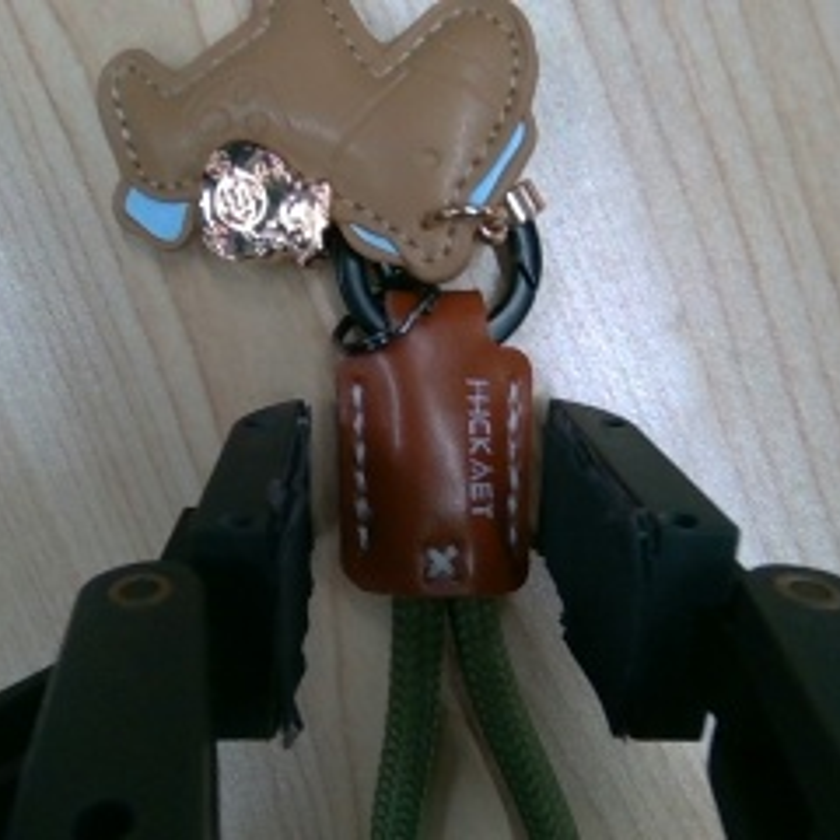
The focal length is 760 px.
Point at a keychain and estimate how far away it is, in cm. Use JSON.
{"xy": [330, 145], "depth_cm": 9.4}
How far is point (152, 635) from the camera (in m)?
0.06
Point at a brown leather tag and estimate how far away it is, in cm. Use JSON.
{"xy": [439, 393], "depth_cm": 9.7}
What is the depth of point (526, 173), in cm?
10.6
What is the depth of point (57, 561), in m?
0.11
